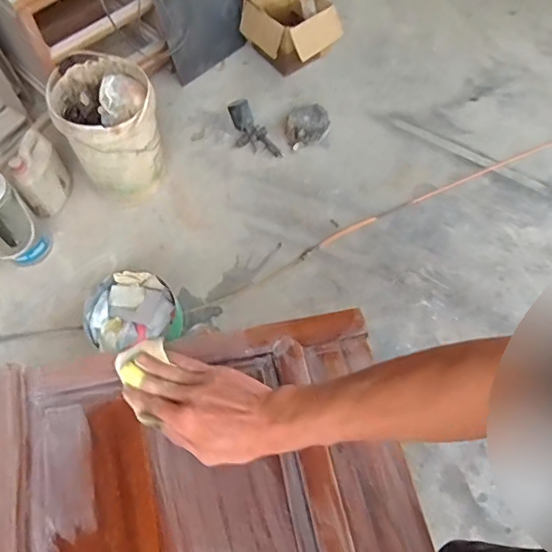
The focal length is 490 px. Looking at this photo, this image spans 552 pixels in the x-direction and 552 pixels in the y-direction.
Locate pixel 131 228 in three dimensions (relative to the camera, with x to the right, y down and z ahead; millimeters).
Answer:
(-474, -154, 1633)

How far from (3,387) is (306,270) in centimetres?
109.9

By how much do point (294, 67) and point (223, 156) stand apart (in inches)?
17.05

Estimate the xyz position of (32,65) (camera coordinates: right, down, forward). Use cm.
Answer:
(-81.9, -70.5, 170.5)

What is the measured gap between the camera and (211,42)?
199.1cm

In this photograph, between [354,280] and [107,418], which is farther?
[354,280]

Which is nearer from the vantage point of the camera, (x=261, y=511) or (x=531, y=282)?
(x=261, y=511)

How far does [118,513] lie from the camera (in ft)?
1.541

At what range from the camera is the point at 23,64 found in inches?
67.85

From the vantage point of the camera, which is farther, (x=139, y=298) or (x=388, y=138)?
(x=388, y=138)

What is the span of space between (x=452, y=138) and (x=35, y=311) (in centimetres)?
150.2

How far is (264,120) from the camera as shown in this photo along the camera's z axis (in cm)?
201.6

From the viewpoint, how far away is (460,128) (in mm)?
1787

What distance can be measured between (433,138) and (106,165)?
1110mm

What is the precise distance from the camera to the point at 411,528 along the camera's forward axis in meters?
0.480

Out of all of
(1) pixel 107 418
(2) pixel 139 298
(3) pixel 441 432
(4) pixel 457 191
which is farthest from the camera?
(4) pixel 457 191

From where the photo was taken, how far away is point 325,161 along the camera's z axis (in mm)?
1742

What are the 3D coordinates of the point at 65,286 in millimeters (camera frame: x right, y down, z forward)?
(-655, 34, 1541)

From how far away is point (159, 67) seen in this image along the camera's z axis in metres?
1.882

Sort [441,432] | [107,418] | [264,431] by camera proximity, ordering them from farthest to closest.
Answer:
1. [107,418]
2. [264,431]
3. [441,432]

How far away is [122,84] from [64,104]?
19.2 centimetres

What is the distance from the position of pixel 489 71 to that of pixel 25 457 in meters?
1.986

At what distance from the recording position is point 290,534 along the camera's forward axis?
1.526 ft
